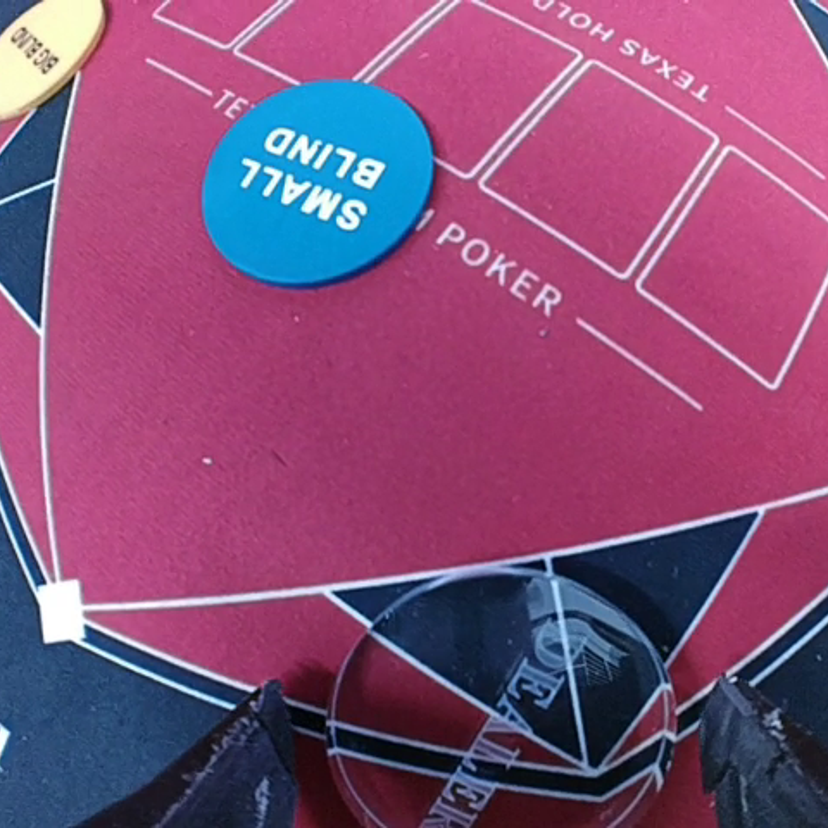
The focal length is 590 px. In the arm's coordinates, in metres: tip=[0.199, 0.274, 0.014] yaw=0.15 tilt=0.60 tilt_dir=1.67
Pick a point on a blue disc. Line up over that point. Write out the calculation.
Blue disc: at (318, 180)
Spot straight below the gripper: (502, 718)
Error right in the image: about -0.034 m
Error up in the image: about 0.101 m
Image right, in the arm's axes = (cos(yaw), sin(yaw)) = (cos(0.15), sin(0.15)) = (0.989, 0.149)
Image up, in the arm's axes = (-sin(yaw), cos(yaw)) = (-0.149, 0.989)
Move = error right * image right + error up * image up = -0.034 * (0.989, 0.149) + 0.101 * (-0.149, 0.989) = (-0.049, 0.095) m
New position = tip + move = (0.199, 0.274) + (-0.049, 0.095) = (0.150, 0.369) m
Length of the move = sqrt((-0.049)^2 + 0.095^2) = 0.107 m
Lined up before the move (within 0.02 m)? 0.107 >= 0.02, so no
